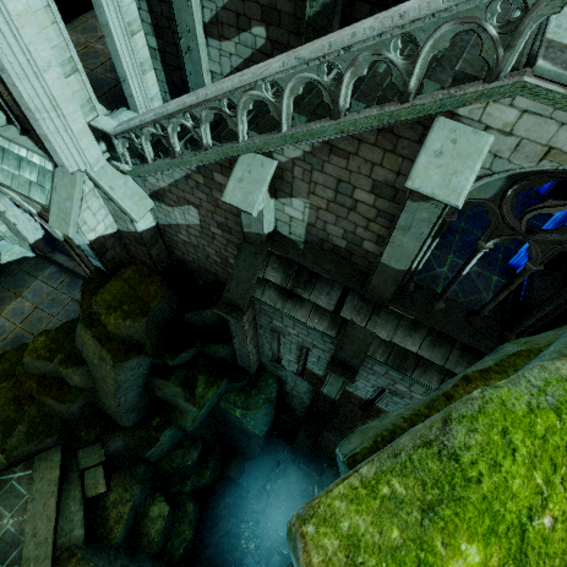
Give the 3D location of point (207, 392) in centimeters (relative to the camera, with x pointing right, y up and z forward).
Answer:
(-250, -357, 1388)

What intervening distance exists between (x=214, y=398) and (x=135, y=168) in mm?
8385

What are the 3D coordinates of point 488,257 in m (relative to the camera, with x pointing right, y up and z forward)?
(5.50, 0.72, 10.15)

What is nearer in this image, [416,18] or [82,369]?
[416,18]

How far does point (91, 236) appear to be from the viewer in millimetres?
11505

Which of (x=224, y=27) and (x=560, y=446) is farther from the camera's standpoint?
(x=224, y=27)

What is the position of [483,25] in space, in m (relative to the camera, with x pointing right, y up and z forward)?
(2.08, 2.69, 3.69)

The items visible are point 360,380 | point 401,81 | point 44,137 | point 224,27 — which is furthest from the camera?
point 360,380

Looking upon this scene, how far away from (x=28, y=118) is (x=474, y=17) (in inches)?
356

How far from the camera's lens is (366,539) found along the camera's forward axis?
250 cm

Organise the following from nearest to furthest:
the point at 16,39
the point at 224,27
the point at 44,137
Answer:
the point at 16,39 < the point at 224,27 < the point at 44,137

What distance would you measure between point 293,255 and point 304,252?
0.26m

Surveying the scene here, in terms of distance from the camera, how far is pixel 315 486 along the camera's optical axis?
20.6 metres

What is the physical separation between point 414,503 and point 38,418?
13.9 m

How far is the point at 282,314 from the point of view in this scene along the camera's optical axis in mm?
9867

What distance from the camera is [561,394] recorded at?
2.65 m

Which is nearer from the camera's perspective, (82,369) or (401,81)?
(401,81)

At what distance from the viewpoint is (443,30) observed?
3.93m

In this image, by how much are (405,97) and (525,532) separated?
4.54 meters

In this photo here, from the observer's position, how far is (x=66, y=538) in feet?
43.1

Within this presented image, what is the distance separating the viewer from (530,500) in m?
2.36

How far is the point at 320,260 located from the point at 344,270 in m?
0.60

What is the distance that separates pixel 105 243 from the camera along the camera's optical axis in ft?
40.0
